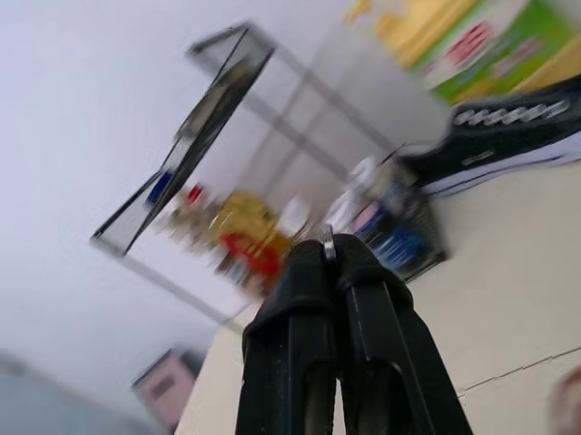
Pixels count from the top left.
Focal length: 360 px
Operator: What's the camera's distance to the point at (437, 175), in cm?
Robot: 46.2
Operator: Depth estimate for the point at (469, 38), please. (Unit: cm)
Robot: 40.5
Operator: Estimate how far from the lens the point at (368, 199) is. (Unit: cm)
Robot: 46.6
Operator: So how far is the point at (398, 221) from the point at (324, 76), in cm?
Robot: 28.3
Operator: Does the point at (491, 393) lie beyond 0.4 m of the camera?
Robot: no
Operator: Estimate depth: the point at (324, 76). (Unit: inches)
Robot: 22.3
